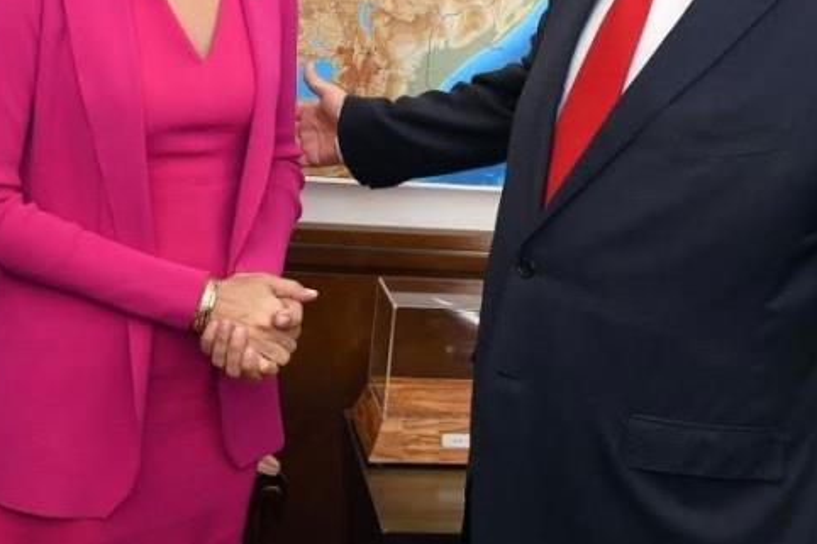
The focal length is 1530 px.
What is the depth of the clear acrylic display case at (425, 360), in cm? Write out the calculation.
Edge pixels: (422, 278), (408, 465)
Real span ~ 35.6 cm
Apparent span = sqrt((422 - 408)**2 + (465 - 278)**2) = 188 px
Distance from the camera = focal length * real span / apparent span = 1530 * 35.6 / 188 = 289.7 cm
